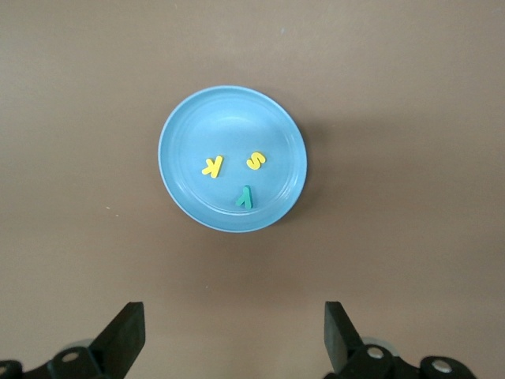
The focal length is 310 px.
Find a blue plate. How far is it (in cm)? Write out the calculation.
Location: (232, 122)
Opposite edges: (158, 159), (306, 159)
Size in the image = 306 - 158 = 148 px
Real size ≈ 19.5 cm
Depth = focal length × real size / size in the image = 310 × 19.5 / 148 = 40.8 cm
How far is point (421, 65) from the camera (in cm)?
35.5
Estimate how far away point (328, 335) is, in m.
0.142
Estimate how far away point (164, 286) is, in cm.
51.2
